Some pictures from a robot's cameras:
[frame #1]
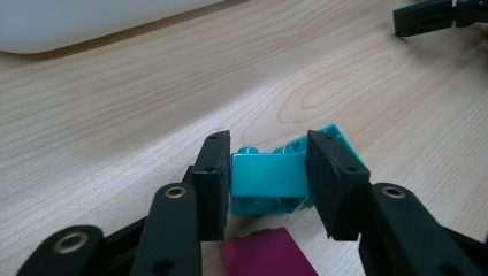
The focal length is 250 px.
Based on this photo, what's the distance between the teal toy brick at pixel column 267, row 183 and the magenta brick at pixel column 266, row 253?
Roughly 3.0 cm.

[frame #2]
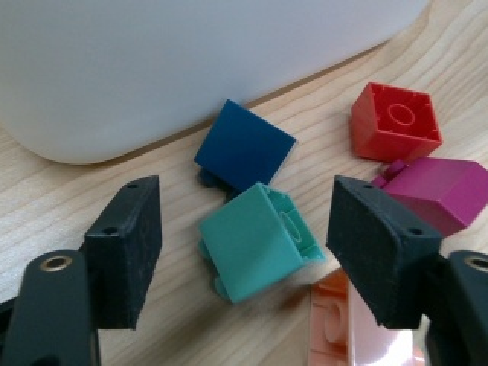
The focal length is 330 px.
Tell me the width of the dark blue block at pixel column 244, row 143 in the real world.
Roughly 3.1 cm.

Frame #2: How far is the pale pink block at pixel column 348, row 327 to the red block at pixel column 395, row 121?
Roughly 10.1 cm.

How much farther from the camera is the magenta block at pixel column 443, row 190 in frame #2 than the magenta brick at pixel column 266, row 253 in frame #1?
2.4 cm.

